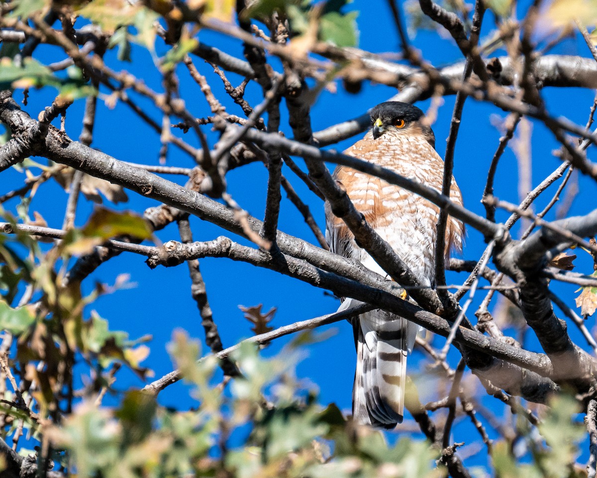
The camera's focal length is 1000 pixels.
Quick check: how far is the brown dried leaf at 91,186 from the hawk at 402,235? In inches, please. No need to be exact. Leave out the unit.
11
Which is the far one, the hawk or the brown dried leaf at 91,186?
hawk
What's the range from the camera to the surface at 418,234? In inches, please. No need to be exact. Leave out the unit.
36
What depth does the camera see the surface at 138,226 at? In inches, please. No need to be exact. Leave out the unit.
18
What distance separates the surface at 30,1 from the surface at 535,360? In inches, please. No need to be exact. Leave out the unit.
16
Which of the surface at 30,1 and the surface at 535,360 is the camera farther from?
surface at 535,360
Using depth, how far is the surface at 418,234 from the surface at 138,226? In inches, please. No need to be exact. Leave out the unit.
19
